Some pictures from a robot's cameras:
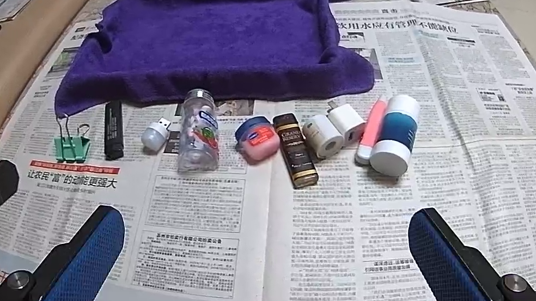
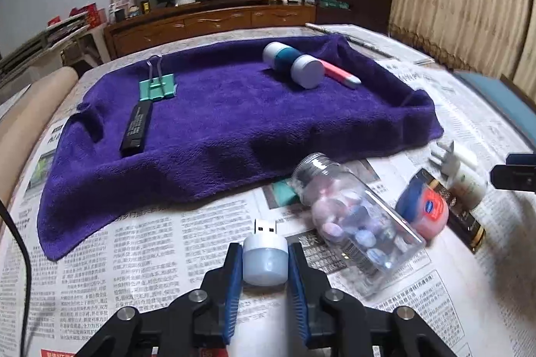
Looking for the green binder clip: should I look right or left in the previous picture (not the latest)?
left

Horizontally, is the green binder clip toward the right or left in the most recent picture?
left

